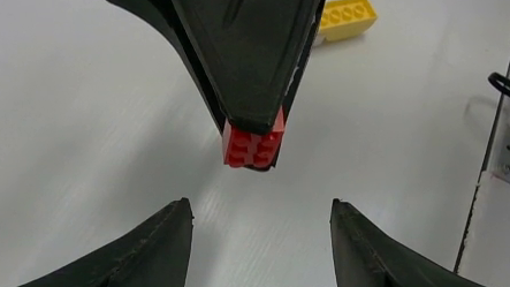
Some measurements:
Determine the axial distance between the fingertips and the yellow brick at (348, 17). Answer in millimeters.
Roughly 337 millimeters

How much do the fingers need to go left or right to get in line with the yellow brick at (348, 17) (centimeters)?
Right by 8.2 centimeters

